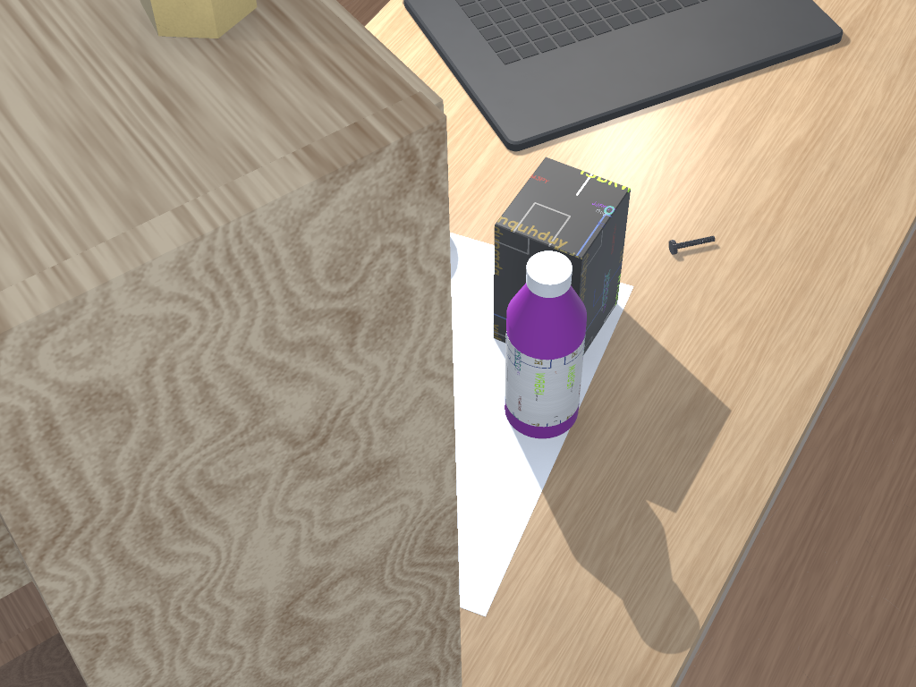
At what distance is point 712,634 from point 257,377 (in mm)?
1570

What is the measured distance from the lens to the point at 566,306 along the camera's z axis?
0.91 m

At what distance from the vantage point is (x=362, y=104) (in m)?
0.40

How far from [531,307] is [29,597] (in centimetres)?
41.3

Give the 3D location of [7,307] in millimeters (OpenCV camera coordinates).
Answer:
(-115, -9, 353)

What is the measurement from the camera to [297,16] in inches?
16.81

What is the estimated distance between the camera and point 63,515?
16.14 inches

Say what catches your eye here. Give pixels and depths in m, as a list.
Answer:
- bottle (545,349): 0.924 m

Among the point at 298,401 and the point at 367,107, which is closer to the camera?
the point at 367,107

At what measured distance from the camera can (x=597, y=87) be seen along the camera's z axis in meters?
1.23

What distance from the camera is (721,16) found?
1.29m

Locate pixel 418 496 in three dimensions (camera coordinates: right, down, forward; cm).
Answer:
(-1.5, 5.9, 53.3)

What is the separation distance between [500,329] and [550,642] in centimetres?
25.6

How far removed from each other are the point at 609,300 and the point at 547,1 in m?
0.39

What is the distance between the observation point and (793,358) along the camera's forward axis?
1049 mm

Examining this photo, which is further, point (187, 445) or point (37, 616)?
point (37, 616)

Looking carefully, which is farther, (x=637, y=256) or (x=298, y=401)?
(x=637, y=256)

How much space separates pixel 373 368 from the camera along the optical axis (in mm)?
458
